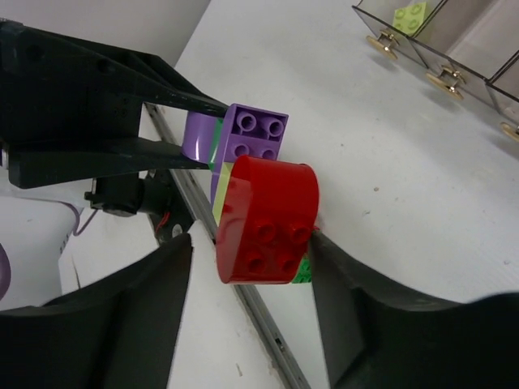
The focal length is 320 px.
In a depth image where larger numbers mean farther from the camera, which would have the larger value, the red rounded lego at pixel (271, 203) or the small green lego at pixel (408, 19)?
The small green lego
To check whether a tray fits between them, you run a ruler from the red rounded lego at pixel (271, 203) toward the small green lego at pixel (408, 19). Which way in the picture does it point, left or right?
Right
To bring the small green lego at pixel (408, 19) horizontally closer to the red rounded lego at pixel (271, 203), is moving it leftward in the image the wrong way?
No
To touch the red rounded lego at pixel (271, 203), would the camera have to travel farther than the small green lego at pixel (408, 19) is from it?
No
